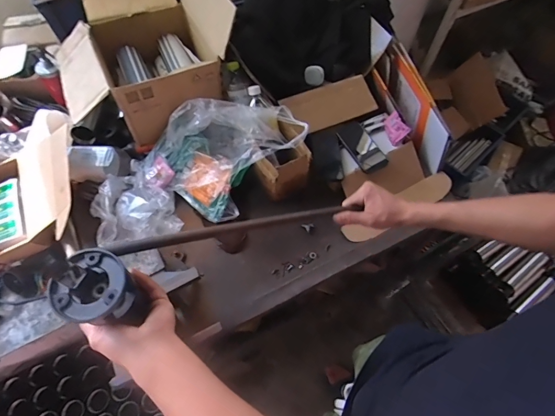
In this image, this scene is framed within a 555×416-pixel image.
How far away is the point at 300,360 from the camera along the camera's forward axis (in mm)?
1446

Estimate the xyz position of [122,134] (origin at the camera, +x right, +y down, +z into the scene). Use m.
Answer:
(-0.485, -0.231, 1.081)

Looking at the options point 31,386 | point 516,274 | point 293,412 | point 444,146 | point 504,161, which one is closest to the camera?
point 444,146

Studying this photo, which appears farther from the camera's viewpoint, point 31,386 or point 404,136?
point 31,386

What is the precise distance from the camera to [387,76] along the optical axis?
1098 millimetres

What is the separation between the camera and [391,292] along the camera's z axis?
1.577 meters

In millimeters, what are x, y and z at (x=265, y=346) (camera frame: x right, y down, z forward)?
(-49, 572, 1431)

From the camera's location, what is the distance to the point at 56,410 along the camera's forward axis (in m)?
1.117

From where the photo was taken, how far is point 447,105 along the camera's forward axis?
189.3 cm

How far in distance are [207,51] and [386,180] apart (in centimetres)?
61.7

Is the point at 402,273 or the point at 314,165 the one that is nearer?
the point at 314,165

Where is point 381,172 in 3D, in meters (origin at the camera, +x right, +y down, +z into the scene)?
(0.298, -0.102, 0.992)

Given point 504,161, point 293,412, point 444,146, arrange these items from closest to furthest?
1. point 444,146
2. point 293,412
3. point 504,161

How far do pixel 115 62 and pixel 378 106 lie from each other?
0.783 metres

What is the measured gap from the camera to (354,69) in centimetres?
109.1

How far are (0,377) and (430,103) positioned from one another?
5.544ft

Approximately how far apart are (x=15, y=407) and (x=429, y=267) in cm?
160.0

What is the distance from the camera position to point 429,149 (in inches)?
41.27

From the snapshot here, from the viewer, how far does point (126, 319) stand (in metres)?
0.396

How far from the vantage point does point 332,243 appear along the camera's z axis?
93.4 centimetres

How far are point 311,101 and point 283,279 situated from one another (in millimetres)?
513

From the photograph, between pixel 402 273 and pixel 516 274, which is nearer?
pixel 516 274

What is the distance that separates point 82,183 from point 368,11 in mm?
1012
